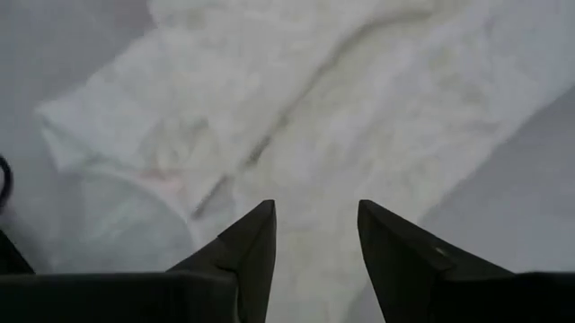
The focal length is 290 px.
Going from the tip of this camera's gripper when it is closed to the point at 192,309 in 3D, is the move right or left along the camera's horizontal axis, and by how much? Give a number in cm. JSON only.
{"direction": "left", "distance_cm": 2.2}

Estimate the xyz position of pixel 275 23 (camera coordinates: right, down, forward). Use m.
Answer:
(-0.012, -0.110, 0.226)

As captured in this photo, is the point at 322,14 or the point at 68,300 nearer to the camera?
the point at 68,300

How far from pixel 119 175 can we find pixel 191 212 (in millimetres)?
56

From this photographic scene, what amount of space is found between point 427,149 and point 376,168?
0.146 ft

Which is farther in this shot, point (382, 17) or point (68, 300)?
point (382, 17)

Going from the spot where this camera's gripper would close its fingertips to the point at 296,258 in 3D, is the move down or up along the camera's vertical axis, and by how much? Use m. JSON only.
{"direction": "down", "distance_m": 0.049}

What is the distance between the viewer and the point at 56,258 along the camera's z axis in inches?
7.66

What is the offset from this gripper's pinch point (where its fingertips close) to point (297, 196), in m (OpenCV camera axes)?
(-0.005, 0.005, 0.105)

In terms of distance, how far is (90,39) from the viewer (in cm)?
20.9

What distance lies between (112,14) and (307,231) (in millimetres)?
215

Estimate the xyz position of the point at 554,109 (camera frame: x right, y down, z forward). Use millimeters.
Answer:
(221, -46, 241)

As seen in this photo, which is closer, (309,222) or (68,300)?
(68,300)

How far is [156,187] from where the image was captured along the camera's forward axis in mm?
204

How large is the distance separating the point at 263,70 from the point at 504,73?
0.200 m

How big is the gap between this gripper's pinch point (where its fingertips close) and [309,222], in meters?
0.107

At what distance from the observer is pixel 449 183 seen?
0.750 ft

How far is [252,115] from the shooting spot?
0.217m

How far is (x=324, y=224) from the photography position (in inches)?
8.45

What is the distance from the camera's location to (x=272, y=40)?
0.737ft

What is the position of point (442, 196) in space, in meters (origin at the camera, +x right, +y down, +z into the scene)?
(0.119, 0.025, 0.227)

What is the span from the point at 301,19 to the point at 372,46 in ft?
0.198

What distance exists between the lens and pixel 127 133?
0.205 m

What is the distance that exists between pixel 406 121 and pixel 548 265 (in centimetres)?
16.3

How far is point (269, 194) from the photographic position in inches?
8.35
